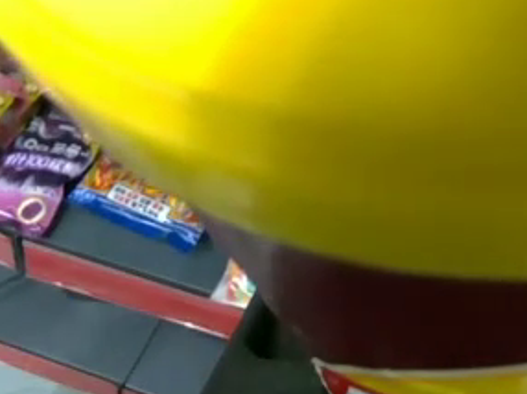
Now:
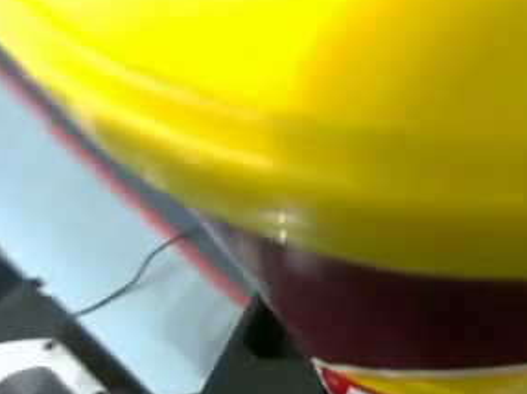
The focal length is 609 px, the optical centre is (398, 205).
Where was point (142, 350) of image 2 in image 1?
out of view
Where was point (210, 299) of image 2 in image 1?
[13, 386]
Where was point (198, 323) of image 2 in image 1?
out of view
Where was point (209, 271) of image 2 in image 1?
[1, 354]
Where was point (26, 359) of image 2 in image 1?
out of view
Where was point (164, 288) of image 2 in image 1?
out of view
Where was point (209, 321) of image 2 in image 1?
out of view
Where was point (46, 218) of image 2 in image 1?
out of view
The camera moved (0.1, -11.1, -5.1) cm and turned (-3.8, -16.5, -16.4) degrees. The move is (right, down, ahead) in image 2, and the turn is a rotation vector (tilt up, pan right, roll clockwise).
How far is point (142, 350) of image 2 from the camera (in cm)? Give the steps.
Same point in image 1: out of view, so can't triangulate
Depth by eye: about 122.0 cm
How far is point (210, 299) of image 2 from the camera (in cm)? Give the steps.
Same point in image 1: (13, 386)
Lens distortion: small
With the camera's turn undone = (13, 386) rotated by (3.8, 16.5, 16.4) degrees = (203, 246)
Shift in y = 246 - 299 = -53 px
Pixels from centre = 246 - 205 = 41 px
Depth = (focal length * move down - pixels from centre * move ahead) / shift = (609 * (-11.1) - 41 * (-5.1)) / (-53) = (-6759.9 - (-209.1)) / (-53) = -6550.8 / (-53) = 123.6 cm
